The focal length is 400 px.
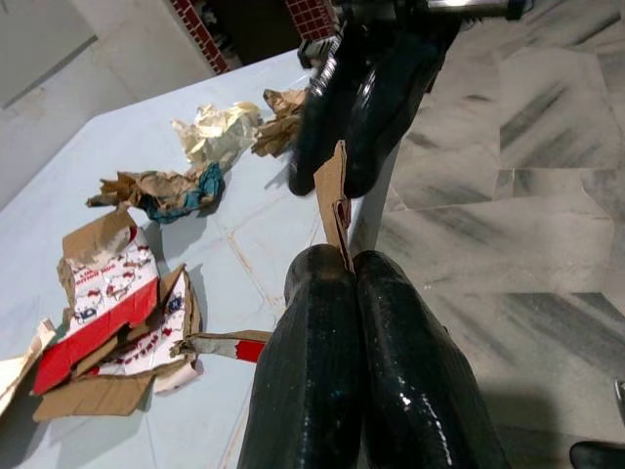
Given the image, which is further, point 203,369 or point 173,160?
point 173,160

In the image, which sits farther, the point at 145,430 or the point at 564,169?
the point at 564,169

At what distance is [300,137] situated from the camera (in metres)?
0.16

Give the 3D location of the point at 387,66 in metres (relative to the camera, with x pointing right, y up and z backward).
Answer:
(0.027, 0.065, -0.152)

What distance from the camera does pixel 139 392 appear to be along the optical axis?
26.8cm

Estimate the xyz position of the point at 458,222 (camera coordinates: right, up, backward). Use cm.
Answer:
(41.0, 3.3, -113.5)

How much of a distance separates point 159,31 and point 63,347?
1.02m

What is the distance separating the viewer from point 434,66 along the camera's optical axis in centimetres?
16.1

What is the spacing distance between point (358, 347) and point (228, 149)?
41.7 cm

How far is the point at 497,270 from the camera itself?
0.99m

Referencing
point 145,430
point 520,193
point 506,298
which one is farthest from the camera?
point 520,193

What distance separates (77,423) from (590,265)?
102.1 cm

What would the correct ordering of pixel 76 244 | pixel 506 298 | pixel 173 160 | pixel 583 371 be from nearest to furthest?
pixel 76 244, pixel 173 160, pixel 583 371, pixel 506 298

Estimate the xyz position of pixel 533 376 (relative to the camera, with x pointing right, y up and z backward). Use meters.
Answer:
(0.461, -0.305, -0.830)

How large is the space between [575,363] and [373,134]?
89.7cm

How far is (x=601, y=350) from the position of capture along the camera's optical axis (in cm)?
80.7

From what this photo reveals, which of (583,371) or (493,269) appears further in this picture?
(493,269)

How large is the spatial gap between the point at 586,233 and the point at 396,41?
1.01 m

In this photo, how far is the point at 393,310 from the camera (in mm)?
67

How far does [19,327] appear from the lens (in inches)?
16.47

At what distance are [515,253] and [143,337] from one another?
3.100 feet

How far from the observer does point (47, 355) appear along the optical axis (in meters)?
0.31

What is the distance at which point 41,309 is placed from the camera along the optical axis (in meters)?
0.42
